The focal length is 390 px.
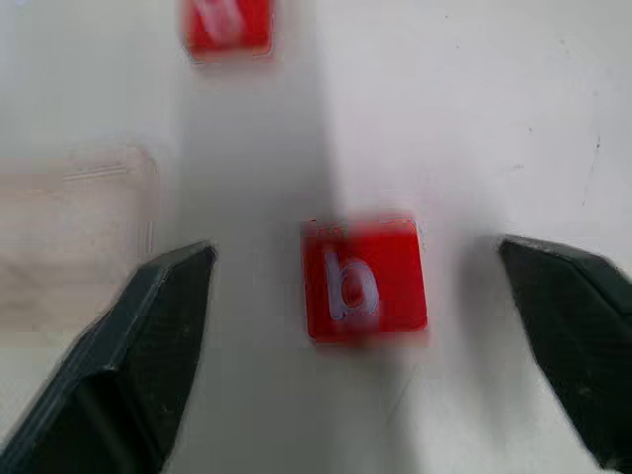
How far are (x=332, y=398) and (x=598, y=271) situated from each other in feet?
0.232

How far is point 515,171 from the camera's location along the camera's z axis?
0.379ft

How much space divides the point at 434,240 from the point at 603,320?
5.1 centimetres

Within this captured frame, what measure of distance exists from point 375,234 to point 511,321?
4.3 cm

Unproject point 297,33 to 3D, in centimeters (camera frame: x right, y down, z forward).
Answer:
(-0.5, -7.4, 14.0)

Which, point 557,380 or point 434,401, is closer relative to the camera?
point 557,380

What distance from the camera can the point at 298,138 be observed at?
5.24 inches

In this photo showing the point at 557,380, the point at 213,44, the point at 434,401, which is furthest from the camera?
the point at 213,44

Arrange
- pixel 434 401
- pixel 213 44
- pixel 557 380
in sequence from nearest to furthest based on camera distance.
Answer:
pixel 557 380, pixel 434 401, pixel 213 44

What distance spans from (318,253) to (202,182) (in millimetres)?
51

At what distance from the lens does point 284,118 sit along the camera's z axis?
0.136m

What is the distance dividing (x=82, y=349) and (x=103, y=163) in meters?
0.103

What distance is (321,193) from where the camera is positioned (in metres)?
0.125

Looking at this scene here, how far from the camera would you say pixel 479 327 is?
10.5 cm

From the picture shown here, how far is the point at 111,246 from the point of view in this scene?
132 millimetres

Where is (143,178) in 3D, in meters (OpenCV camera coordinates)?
(-0.060, -0.021, 0.139)

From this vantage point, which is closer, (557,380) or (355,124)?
(557,380)

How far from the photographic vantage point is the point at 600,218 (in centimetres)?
10.7

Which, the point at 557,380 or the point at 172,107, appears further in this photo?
the point at 172,107

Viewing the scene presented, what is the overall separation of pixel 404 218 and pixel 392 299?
0.081ft

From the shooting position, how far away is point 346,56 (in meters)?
0.137

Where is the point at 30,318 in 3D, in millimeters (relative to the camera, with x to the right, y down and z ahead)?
(-94, 27, 129)

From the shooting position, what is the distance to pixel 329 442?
10.5cm
